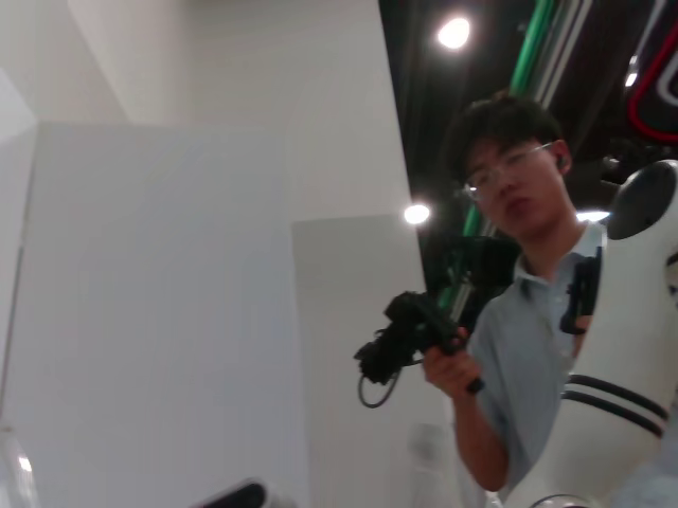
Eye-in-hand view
Prompt: What's the depth to the spot at pixel (395, 251)?
Response: 2.031 metres

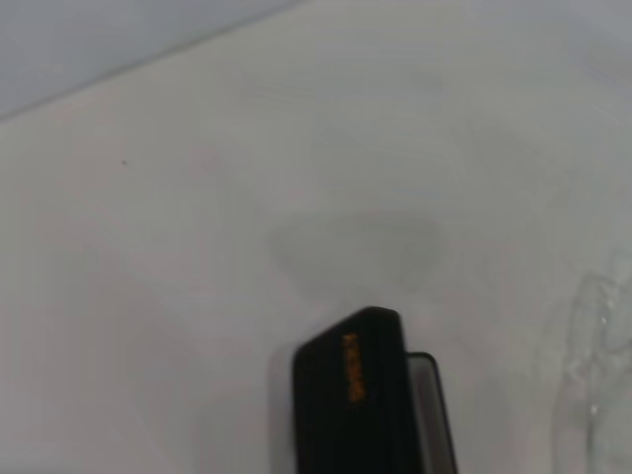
Prompt: What's the depth to the spot at pixel (370, 285)?
Response: 0.361 metres

